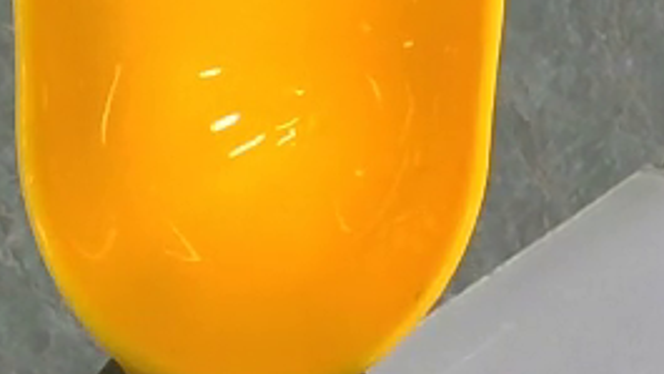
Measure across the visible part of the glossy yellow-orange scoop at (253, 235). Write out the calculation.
True size ~ 5.2 cm
Edge pixels: (38, 235), (467, 235)
Size in pixels = 467 - 38 = 429 px
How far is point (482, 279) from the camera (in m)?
0.678
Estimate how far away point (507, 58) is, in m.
0.588
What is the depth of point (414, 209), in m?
0.115
